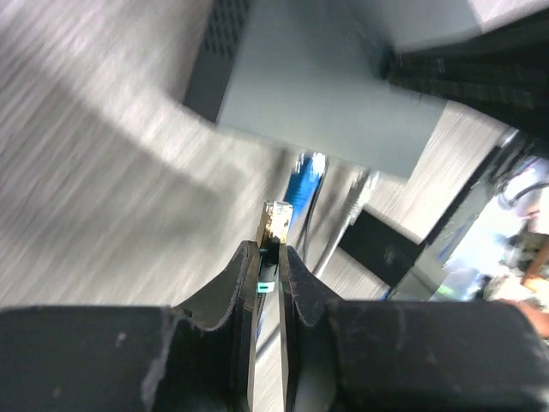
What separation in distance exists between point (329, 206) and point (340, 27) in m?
0.12

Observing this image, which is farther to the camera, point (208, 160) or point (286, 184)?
point (286, 184)

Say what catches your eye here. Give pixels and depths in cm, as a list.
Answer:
- plug (276, 221): 14.8 cm

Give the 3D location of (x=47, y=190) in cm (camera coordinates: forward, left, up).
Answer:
(11.0, 7.5, 0.6)

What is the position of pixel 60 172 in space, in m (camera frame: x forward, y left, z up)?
(0.110, 0.071, 0.012)

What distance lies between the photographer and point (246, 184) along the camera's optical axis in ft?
0.55

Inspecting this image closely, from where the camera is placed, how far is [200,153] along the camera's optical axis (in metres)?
0.14

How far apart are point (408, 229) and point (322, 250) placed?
14.5 centimetres

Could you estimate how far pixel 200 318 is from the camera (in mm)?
70

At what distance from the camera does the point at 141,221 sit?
0.14m

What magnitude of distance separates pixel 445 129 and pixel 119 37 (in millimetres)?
276

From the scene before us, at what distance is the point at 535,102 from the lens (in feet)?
0.35

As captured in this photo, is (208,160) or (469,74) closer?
(469,74)

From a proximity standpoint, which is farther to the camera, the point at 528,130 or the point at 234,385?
the point at 528,130

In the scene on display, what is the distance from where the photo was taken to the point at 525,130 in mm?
112

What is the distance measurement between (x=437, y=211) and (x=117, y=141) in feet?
1.18

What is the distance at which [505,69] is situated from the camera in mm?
112

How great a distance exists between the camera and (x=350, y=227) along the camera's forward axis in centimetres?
24.0
